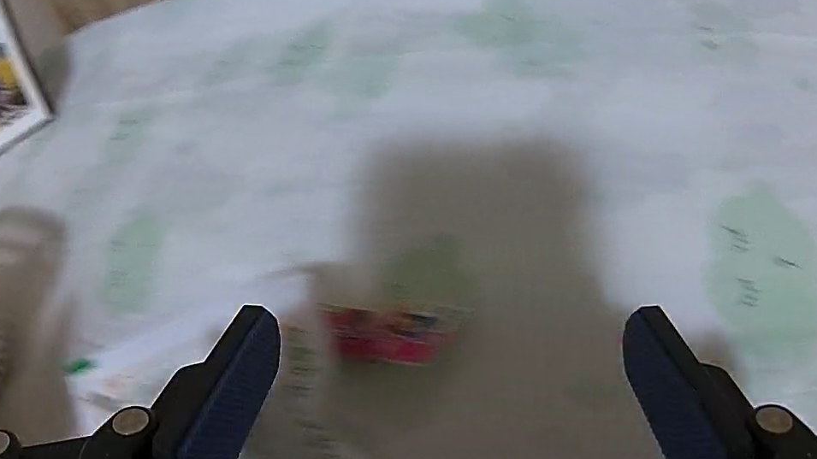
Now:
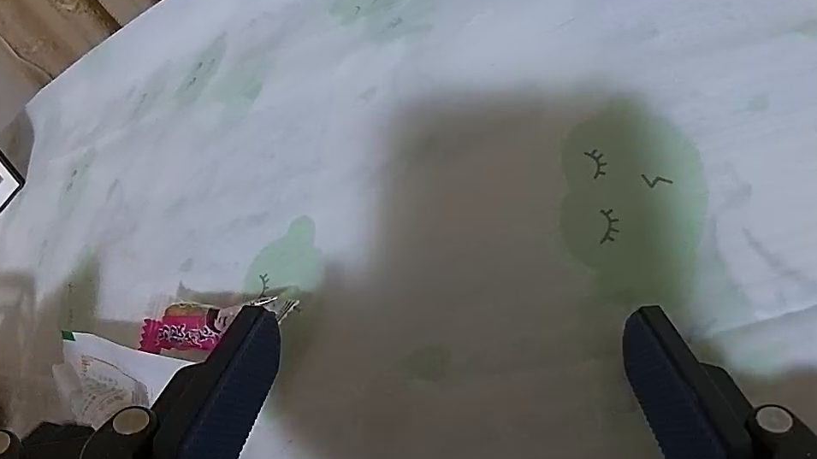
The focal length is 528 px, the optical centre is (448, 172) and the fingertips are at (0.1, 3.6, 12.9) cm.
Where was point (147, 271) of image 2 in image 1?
[235, 251]
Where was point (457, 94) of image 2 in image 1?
[606, 147]
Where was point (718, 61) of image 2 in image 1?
out of view
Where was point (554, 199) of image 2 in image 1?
[699, 262]
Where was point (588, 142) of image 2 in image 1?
[728, 218]
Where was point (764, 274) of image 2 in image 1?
out of view
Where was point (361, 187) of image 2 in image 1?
[511, 217]
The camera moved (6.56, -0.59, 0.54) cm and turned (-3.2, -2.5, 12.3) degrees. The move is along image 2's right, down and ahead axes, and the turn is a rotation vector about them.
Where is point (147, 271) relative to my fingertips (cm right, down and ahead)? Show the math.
In image 1: (235, 251)
Lens distortion: too large to triangulate
Estimated depth ≈ 21.4 cm
Right of the camera ≈ -14.1 cm
Down from the camera ≈ 4.6 cm
From the fingertips = (right, down, depth) − fingertips = (-14.1, 4.6, 21.4) − (0.1, 3.6, 12.9) = (-14.2, 1.0, 8.5) cm
Would the fingertips close on that exact spot? no
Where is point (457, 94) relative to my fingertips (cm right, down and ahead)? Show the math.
In image 1: (606, 147)
Lens distortion: small
Corrected for the turn = (606, 147) rotated by (3.2, 2.5, -12.3) degrees = (620, 81)
Parallax in x = 620 − 457 = 163 px
Pixels from centre = 620 − 448 = 172 px
Depth = (focal length × move right − pixels from centre × move ahead) / parallax = (528 × 6.56 − 172 × 0.54) / 163 = (3463.68 − 92.88) / 163 = 3370.8 / 163 = 20.7 cm
Right of the camera = (x − centre x) × depth / focal length = (457 − 448) × 20.7 / 528 = 0.4 cm
Down from the camera = (y − centre y) × depth / focal length = (94 − 172) × 20.7 / 528 = -3.1 cm
From the fingertips = (right, down, depth) − fingertips = (0.4, -3.1, 20.7) − (0.1, 3.6, 12.9) = (0.3, -6.7, 7.8) cm
Would the fingertips close on that exact spot? no
